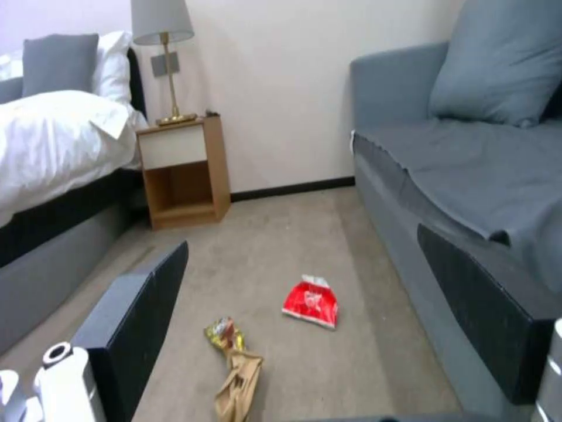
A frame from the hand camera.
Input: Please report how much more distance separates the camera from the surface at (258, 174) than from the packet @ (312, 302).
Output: around 108.2 centimetres
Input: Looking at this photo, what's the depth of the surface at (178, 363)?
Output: around 74.5 centimetres
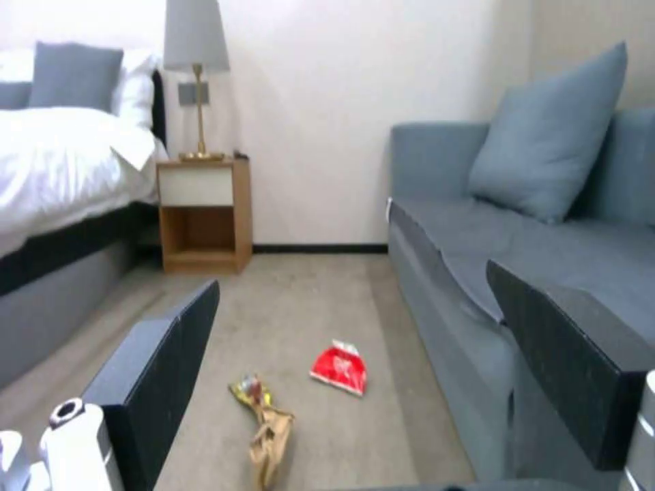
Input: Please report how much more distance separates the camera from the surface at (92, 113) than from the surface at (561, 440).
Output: around 93.0 centimetres
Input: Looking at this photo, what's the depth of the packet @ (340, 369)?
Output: around 95.1 centimetres
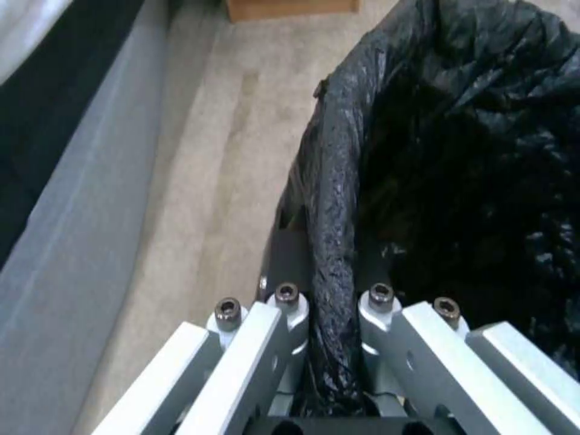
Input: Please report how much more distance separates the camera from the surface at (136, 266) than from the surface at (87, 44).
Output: around 9.5 centimetres
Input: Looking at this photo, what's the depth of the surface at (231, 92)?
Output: around 76.8 centimetres
